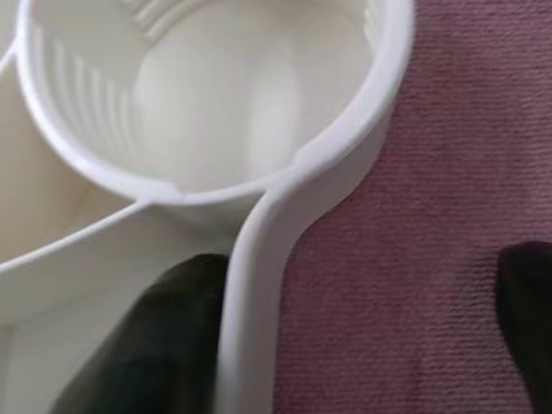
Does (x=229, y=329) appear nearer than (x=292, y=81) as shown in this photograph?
Yes

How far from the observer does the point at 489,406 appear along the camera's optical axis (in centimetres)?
9.1

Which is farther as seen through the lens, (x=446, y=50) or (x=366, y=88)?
(x=446, y=50)

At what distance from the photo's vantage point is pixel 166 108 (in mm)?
113

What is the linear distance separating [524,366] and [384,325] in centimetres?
2.5

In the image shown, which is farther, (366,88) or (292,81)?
(292,81)

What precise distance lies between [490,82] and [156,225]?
2.69 inches

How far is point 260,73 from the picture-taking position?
113 millimetres

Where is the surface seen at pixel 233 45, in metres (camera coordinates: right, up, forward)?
(-0.009, 0.033, 0.114)

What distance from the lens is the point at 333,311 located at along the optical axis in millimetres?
100

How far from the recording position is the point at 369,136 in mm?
76

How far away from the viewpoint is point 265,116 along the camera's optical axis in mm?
111

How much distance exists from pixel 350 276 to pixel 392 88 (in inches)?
1.59

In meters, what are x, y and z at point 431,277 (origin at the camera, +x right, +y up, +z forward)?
(0.029, -0.013, 0.099)

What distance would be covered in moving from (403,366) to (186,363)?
43 mm

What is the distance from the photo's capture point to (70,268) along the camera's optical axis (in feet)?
0.297

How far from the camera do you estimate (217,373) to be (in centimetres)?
7.5

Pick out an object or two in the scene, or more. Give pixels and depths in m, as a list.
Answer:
- round socket (206, 51): 0.114 m
